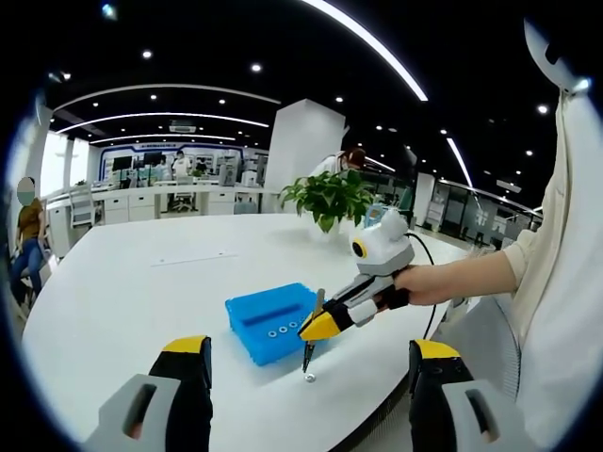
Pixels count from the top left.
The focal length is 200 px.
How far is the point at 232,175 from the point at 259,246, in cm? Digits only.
282.4
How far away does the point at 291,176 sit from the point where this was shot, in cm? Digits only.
293.6
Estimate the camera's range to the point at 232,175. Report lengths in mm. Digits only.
3023
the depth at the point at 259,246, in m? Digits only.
0.725
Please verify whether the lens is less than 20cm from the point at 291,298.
nope
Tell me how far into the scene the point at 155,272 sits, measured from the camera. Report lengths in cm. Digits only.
40.6
